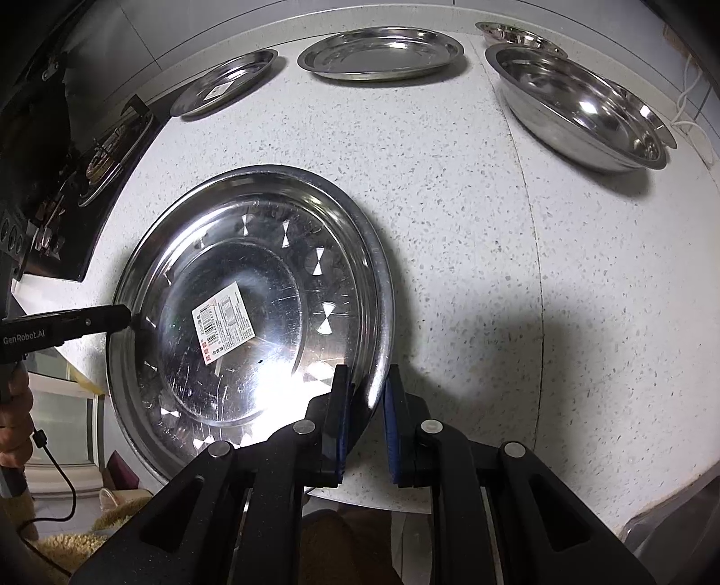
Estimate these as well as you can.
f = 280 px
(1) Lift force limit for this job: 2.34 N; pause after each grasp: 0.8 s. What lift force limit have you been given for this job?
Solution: The lift force limit is 2.34 N.
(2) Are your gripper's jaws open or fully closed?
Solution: Slightly open.
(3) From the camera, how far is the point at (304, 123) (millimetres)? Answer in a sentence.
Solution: By my estimate, the point at (304, 123) is 197 mm from the camera.
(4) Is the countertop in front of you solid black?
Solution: No, it's white with speckles.
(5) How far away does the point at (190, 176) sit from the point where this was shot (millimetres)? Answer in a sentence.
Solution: Looking through the camera, the point at (190, 176) is about 204 mm away.
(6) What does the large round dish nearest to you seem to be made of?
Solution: It seems to be made of shiny stainless steel.
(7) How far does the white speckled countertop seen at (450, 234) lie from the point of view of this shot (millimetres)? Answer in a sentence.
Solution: From the viewpoint of this photo, the white speckled countertop seen at (450, 234) is 147 mm away.
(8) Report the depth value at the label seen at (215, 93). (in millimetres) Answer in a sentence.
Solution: The z-distance from the camera to the label seen at (215, 93) is 264 mm.
